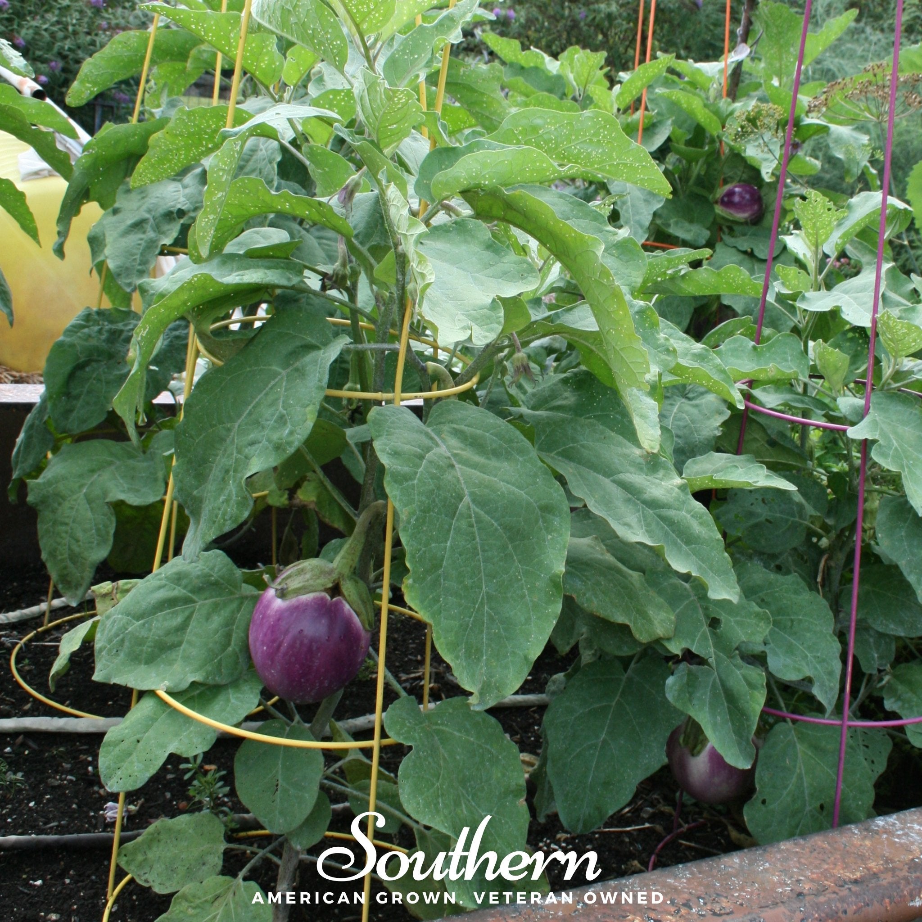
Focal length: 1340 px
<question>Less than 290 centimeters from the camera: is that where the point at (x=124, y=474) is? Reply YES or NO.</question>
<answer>YES</answer>
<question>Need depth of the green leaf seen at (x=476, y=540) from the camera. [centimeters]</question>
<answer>The green leaf seen at (x=476, y=540) sits about 100.0 centimeters away.</answer>
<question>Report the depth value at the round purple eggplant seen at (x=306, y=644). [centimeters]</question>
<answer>It's roughly 102.9 centimeters from the lens.</answer>
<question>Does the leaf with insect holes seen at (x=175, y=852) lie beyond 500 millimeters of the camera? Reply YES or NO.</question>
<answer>YES</answer>
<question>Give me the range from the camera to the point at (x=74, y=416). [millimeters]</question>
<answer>Close to 1436 millimeters.</answer>
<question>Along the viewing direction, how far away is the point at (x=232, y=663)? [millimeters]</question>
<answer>Depth: 1095 millimeters.</answer>
